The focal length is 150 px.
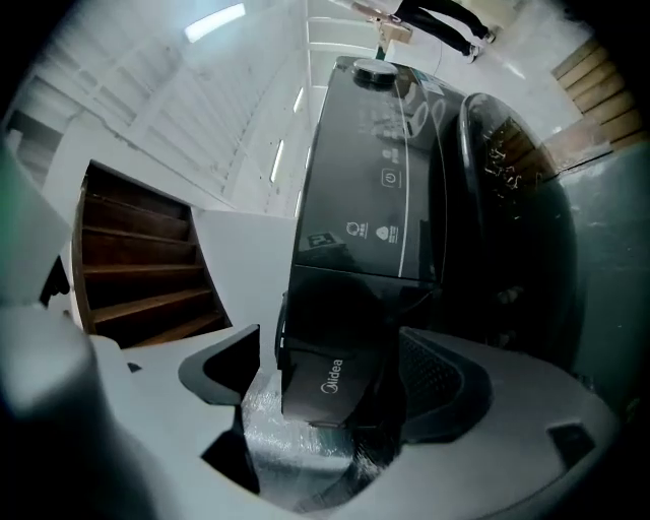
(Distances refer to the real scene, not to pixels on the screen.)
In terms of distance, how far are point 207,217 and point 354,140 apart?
2.009 metres

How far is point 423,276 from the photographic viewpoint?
3.89 inches

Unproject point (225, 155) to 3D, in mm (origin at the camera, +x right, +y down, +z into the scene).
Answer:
(-1590, -1591, 1913)

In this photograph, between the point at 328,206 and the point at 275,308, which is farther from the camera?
the point at 275,308

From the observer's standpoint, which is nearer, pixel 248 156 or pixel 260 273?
pixel 260 273

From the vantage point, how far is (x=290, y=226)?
61.50 inches

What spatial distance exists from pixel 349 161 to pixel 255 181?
3.489 meters

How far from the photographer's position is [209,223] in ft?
4.903

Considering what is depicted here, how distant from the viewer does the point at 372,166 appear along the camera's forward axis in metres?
0.122

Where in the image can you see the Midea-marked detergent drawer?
(323, 378)

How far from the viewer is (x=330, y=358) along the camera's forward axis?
92 millimetres

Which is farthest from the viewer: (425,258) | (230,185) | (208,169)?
(230,185)

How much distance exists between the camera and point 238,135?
6.601ft

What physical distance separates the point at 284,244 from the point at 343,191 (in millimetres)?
1488

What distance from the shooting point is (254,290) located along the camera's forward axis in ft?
4.781

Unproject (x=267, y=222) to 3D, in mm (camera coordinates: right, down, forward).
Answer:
(-628, -359, 1551)

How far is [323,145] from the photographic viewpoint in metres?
0.123

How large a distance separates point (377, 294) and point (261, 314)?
1611mm
